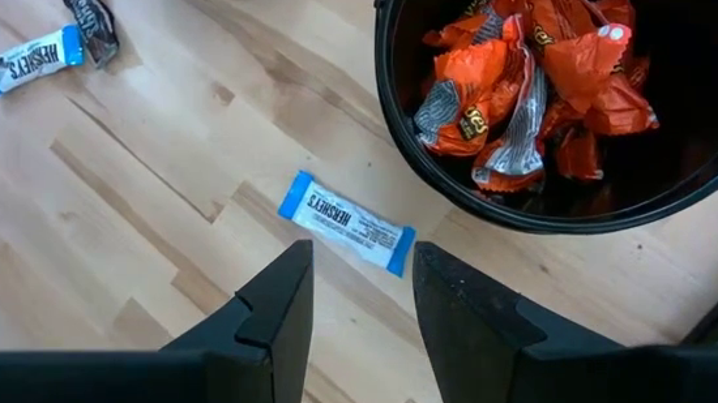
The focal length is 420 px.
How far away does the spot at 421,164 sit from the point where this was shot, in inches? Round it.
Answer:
7 inches
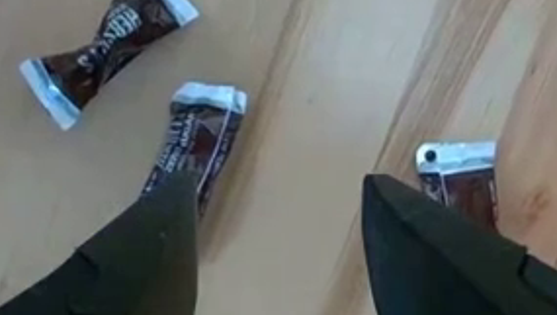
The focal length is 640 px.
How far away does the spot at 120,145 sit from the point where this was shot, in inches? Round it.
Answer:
10 inches
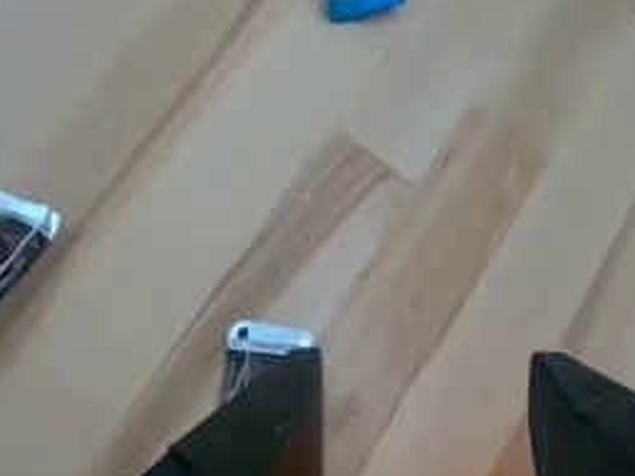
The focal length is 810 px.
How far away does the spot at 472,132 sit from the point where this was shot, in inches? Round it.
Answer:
14 inches
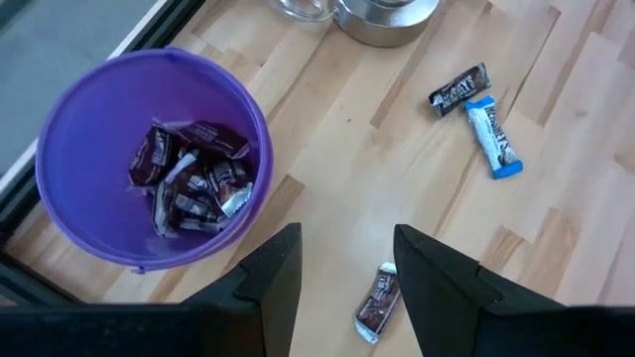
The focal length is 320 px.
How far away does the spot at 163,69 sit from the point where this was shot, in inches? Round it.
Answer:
9 inches
